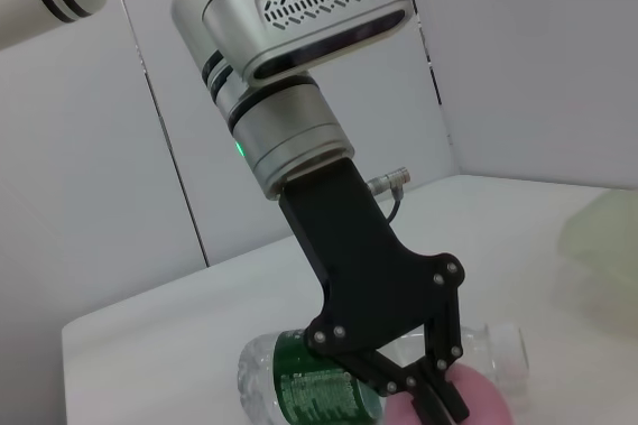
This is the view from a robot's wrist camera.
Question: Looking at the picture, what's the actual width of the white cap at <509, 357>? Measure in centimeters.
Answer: It measures about 1.9 centimeters.

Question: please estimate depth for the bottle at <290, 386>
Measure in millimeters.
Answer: About 424 millimeters.

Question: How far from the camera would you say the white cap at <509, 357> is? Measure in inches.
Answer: It's roughly 15.6 inches from the lens.

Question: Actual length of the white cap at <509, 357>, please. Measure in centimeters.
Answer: I'd guess 3.7 centimeters.

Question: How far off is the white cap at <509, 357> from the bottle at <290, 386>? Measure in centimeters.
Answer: It's about 13.2 centimeters.

